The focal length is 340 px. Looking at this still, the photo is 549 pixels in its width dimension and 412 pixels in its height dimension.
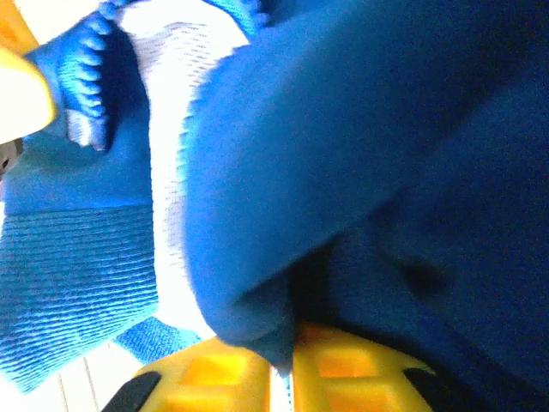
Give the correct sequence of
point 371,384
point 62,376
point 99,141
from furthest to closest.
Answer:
1. point 62,376
2. point 99,141
3. point 371,384

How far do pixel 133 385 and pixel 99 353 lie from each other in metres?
0.14

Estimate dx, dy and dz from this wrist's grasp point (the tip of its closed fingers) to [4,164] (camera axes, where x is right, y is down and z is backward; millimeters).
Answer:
(-201, -66, -149)

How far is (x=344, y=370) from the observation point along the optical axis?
0.07 m

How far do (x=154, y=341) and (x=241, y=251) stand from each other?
0.329ft

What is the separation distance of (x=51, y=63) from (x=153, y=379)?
0.242 ft

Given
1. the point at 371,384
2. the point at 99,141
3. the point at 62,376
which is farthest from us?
the point at 62,376

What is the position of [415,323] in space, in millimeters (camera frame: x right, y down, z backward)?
(30, 25, -72)

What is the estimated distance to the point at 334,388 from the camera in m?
0.06

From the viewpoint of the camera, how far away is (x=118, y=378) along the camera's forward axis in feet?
0.53

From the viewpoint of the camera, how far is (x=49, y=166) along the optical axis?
94 mm

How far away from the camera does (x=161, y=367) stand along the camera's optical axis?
6.5cm

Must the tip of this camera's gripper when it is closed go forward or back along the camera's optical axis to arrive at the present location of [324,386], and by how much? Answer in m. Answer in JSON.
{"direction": "back", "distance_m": 0.034}

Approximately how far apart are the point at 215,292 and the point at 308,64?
46 millimetres

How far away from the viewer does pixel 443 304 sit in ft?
0.23

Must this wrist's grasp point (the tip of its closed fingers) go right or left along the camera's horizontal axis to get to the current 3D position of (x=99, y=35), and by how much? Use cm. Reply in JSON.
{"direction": "left", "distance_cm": 4.1}

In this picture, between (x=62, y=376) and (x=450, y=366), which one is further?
(x=62, y=376)

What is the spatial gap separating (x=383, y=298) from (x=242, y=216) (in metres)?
0.04

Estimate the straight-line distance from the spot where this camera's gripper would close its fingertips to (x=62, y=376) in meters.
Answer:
0.17

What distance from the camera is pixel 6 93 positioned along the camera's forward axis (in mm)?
76

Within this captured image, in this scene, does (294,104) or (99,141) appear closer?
(294,104)

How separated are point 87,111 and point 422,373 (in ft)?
0.31

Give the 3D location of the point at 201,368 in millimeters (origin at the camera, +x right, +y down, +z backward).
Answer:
(-16, 34, -69)

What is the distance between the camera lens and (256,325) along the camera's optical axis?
0.07m

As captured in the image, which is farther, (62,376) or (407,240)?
(62,376)

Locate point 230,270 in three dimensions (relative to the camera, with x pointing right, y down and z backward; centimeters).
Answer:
(-0.9, 1.2, -6.4)

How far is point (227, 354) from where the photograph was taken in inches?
2.79
